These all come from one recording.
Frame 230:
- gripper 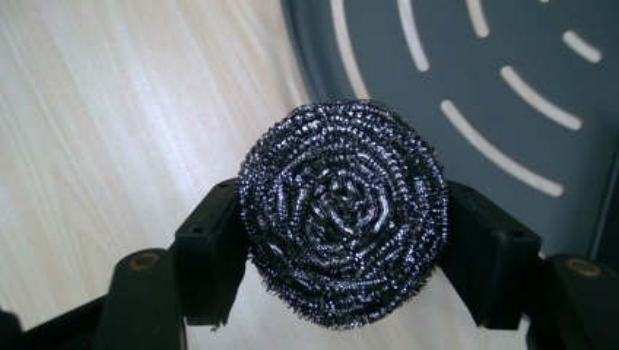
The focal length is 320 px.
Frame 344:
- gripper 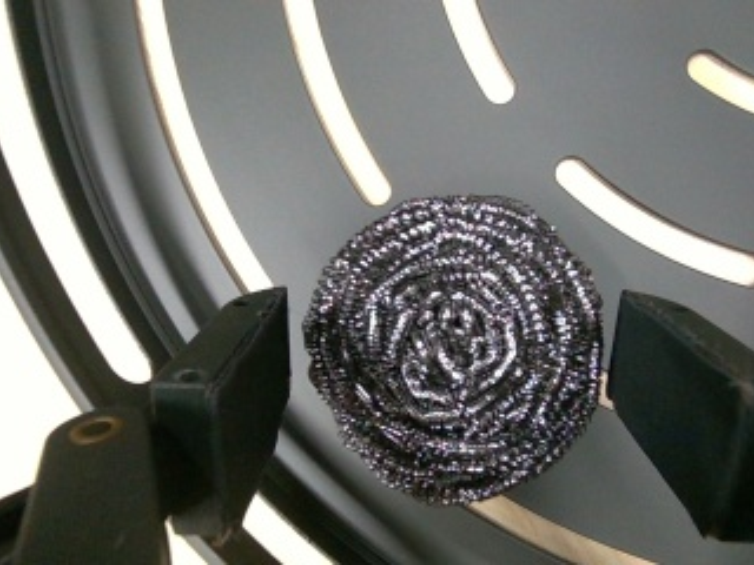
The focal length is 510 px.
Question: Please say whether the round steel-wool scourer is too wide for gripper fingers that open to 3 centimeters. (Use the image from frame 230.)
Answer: yes

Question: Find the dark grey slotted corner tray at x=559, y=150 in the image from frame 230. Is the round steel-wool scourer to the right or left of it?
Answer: left

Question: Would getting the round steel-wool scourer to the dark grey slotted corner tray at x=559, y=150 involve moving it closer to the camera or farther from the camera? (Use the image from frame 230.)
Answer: farther

